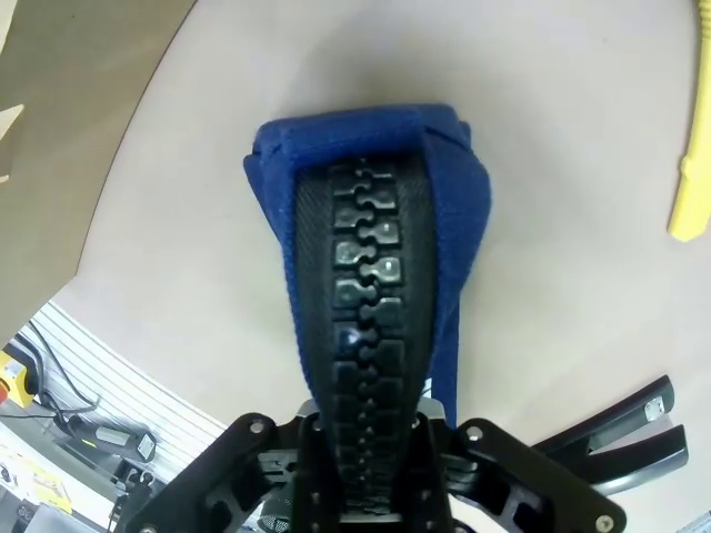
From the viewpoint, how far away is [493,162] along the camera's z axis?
142 mm

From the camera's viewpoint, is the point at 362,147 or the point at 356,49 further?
the point at 356,49

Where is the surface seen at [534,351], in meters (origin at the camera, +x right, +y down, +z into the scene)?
(0.089, 0.038, 0.184)

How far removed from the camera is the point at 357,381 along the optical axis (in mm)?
81

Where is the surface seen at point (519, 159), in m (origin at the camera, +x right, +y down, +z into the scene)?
(0.062, -0.044, 0.140)

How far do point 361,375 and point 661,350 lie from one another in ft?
0.65

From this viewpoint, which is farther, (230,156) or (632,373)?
(632,373)

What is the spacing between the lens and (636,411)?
0.20 metres

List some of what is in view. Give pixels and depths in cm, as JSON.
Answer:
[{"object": "pouch", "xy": [373, 244], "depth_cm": 7.2}]

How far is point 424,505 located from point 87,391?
0.59 metres

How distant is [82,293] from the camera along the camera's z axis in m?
0.20

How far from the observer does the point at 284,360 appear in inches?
8.03

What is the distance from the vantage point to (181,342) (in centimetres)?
20.8

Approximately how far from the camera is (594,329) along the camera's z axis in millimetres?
174

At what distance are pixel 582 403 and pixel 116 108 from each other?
10.82 inches

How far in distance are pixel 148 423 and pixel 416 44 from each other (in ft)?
1.88

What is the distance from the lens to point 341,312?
0.07m

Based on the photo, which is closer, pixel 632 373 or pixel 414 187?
pixel 414 187
